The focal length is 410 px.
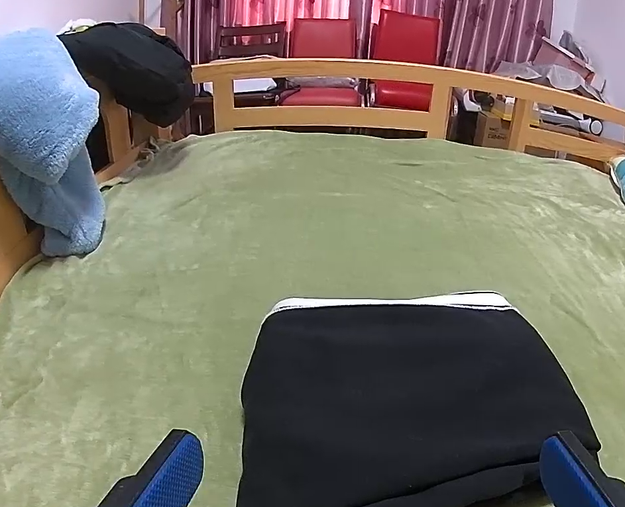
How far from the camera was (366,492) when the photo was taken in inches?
10.18

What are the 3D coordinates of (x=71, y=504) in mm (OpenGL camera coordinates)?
(-245, -221, -289)

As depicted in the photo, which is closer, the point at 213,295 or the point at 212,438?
the point at 212,438

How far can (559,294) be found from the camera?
0.570m

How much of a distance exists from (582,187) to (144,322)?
116.5 cm

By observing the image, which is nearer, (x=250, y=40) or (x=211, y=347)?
(x=211, y=347)

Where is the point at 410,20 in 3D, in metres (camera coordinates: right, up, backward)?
(0.498, 1.374, -2.049)

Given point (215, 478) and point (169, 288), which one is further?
point (169, 288)

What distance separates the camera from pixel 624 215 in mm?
888

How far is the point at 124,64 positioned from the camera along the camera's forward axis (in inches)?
30.53

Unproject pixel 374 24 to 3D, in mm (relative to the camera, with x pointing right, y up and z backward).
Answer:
(311, 1385, -2156)

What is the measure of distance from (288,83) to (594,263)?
5.740 ft

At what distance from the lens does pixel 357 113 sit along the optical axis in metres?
1.193

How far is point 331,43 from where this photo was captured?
2.157 metres

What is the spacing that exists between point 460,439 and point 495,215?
24.84 inches

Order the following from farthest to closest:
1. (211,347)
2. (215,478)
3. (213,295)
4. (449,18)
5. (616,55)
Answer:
(449,18) > (616,55) > (213,295) > (211,347) > (215,478)

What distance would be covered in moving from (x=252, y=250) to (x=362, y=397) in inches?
15.65

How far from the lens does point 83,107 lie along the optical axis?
584mm

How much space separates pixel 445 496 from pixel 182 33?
9.072ft

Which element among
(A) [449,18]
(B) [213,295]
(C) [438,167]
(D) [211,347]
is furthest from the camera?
(A) [449,18]

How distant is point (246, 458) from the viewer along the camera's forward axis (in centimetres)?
30.7

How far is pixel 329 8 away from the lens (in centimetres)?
217.0

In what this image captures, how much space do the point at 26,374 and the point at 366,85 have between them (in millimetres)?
1891
